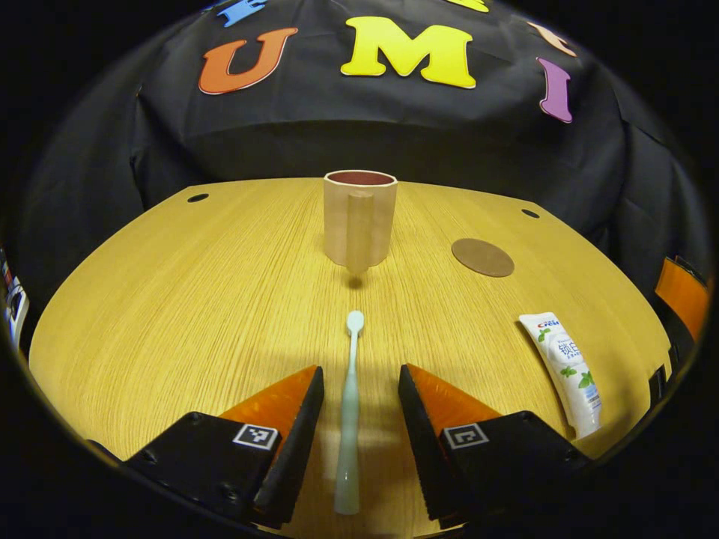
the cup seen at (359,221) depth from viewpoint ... 0.192m
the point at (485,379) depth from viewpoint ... 0.150m
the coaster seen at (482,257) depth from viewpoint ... 0.298m
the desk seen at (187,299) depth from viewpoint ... 0.197m
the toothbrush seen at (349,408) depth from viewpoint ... 0.129m
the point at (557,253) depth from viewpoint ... 0.342m
